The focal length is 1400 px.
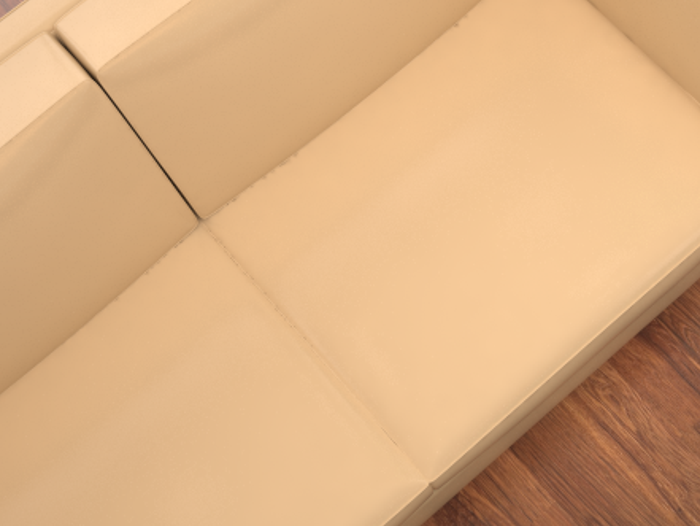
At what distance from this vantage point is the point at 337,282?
229cm

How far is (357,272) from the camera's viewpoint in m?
2.29

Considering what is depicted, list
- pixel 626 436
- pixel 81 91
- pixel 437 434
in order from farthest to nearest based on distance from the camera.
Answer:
pixel 626 436 > pixel 437 434 > pixel 81 91

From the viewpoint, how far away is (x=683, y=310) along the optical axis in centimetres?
262

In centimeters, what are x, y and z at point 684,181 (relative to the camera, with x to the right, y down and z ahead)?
(55, -13, 226)

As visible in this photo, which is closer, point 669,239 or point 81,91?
point 81,91

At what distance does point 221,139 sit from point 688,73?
2.54 ft

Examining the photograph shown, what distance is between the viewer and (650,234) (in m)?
2.23

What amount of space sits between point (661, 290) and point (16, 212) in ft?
3.30

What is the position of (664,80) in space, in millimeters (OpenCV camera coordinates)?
(532, -309, 2336)

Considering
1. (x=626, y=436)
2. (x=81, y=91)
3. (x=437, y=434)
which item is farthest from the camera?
(x=626, y=436)

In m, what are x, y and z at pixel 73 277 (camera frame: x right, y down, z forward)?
(-0.42, 0.02, 2.20)

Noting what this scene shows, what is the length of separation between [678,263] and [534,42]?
461 mm

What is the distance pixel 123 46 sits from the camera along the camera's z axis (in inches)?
78.4

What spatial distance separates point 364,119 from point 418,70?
0.13m

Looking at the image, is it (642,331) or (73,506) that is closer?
(73,506)

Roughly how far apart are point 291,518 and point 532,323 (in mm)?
484

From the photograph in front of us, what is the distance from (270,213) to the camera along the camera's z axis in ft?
7.74

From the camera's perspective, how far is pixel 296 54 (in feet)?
7.11

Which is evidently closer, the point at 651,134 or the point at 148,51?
the point at 148,51

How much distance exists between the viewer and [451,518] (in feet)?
8.39

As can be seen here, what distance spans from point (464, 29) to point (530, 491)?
2.77 feet

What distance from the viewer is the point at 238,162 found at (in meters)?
2.29
